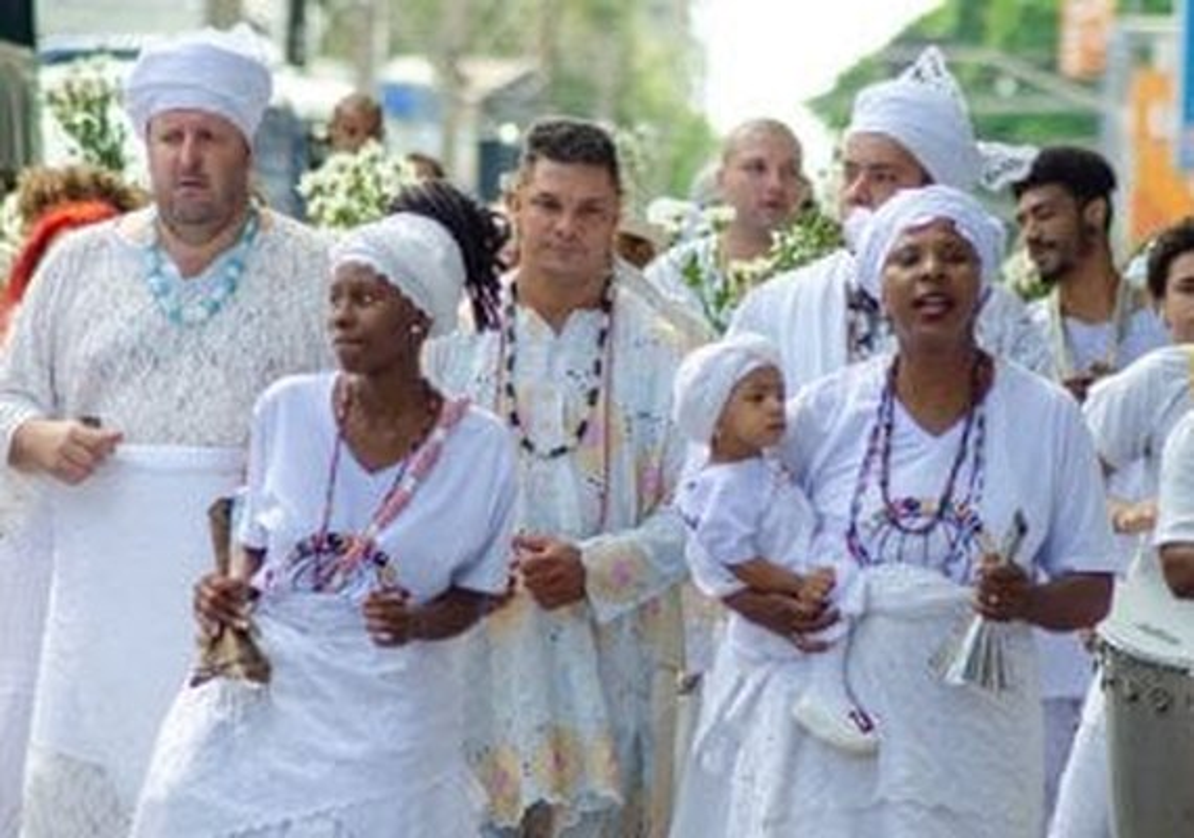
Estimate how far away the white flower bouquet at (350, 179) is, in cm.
1858.1
